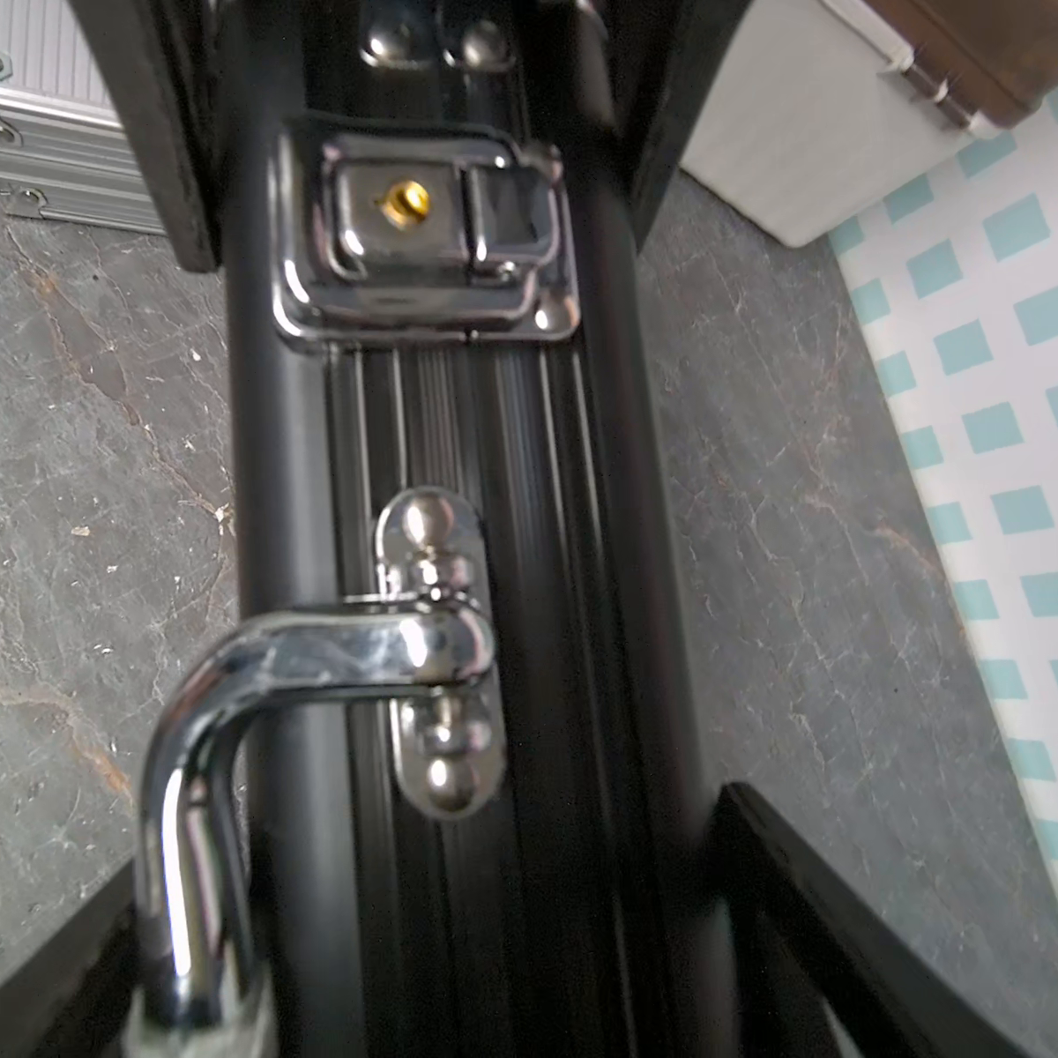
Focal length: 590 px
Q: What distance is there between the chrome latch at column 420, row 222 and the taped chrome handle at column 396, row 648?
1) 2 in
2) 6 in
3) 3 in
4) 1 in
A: 1
